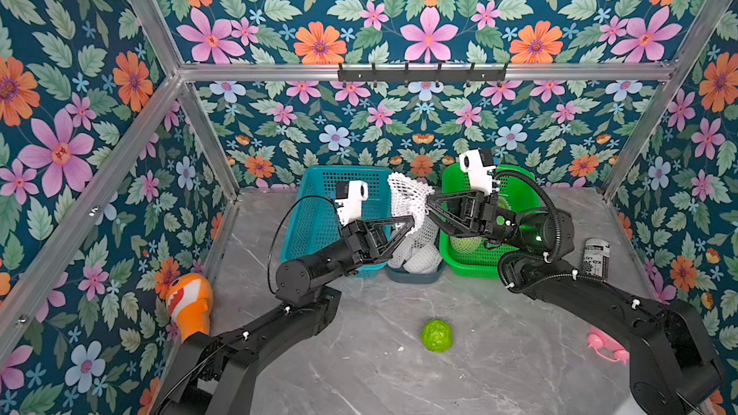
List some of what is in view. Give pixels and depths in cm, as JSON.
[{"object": "green custard apple at edge", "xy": [437, 336], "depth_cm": 86.6}, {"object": "black hook rail", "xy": [374, 74], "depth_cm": 94.0}, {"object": "grey bin of nets", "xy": [394, 274], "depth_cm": 101.1}, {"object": "striped drink can", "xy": [597, 250], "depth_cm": 104.4}, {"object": "orange clownfish toy", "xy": [190, 295], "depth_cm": 90.7}]
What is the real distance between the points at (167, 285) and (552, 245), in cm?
86.4
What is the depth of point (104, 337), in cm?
76.0
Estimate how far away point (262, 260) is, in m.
1.061
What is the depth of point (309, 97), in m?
1.015
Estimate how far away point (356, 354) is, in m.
0.904
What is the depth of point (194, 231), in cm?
107.4
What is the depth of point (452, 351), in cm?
90.1
